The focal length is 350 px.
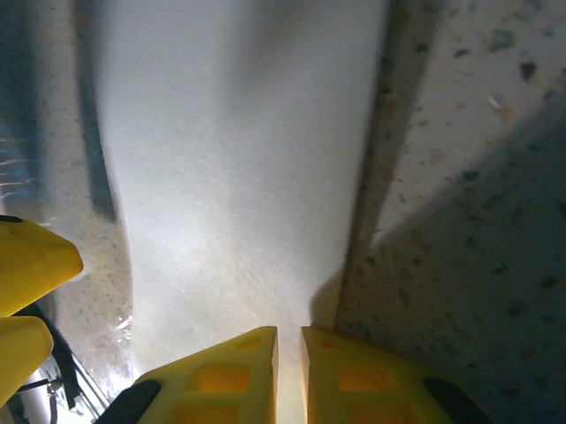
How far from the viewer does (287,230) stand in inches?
3.42

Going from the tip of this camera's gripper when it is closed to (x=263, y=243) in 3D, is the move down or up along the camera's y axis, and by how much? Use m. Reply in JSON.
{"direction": "up", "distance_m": 0.027}

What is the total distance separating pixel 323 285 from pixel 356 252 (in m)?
0.014

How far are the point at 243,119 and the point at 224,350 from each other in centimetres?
5.5

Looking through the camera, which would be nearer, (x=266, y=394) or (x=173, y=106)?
(x=266, y=394)

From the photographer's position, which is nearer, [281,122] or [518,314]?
[518,314]

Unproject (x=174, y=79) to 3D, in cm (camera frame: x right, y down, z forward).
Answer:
(-3.2, -4.0, 10.0)

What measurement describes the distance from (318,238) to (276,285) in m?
0.022

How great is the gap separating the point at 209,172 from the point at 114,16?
6.3cm

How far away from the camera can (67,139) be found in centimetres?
16.8

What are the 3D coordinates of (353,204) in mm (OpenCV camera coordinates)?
(14, -2, 73)

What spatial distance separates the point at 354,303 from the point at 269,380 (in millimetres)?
26

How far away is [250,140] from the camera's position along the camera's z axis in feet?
0.285

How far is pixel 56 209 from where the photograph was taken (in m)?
0.211

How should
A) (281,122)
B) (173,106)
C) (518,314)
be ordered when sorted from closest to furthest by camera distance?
(518,314), (281,122), (173,106)

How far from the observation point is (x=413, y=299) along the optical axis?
0.228ft

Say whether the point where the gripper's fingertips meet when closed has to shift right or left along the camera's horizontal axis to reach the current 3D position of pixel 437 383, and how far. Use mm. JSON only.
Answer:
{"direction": "right", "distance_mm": 26}

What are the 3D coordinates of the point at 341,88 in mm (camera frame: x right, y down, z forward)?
(11, -25, 67)

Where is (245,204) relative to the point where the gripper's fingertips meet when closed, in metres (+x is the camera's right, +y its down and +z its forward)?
(-0.012, -0.038, 0.002)

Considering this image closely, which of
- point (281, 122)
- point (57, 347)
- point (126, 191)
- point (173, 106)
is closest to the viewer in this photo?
point (281, 122)

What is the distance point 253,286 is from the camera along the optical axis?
4.03 inches

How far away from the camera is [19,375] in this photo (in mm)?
110

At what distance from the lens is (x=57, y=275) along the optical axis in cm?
16.6

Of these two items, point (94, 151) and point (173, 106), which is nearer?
point (173, 106)

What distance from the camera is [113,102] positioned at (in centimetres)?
12.8

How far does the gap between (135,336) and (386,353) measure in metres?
0.148

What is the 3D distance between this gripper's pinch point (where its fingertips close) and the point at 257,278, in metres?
0.020
